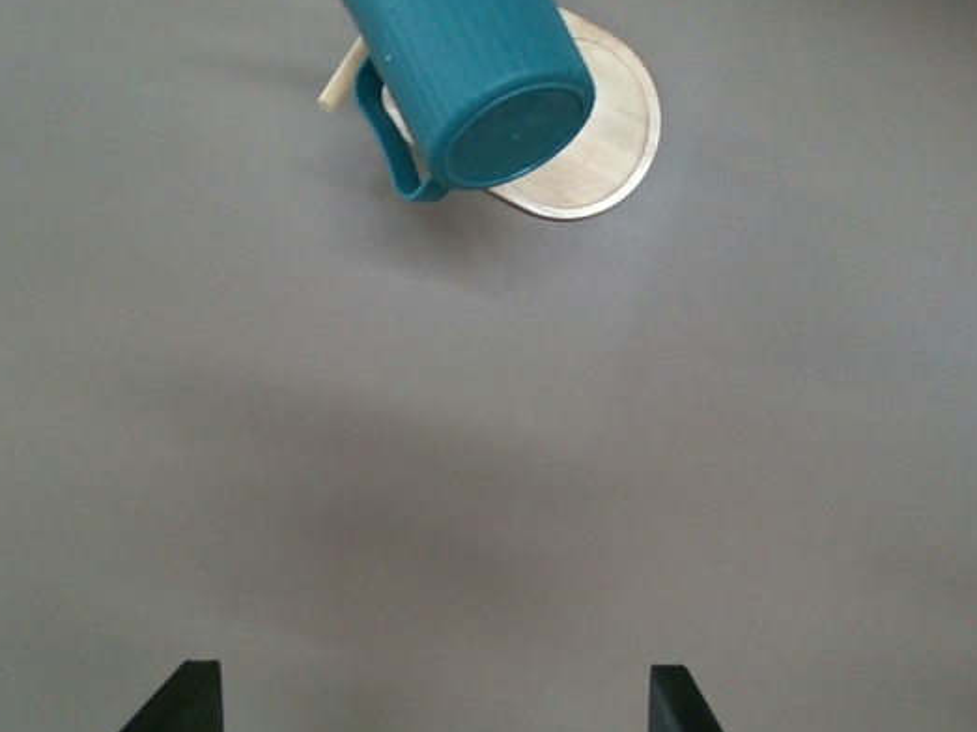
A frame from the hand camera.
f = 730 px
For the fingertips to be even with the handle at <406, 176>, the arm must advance 24 centimeters.
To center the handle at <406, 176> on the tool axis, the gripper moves 3 centimeters to the left and 16 centimeters up.
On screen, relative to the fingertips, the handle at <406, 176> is higher.
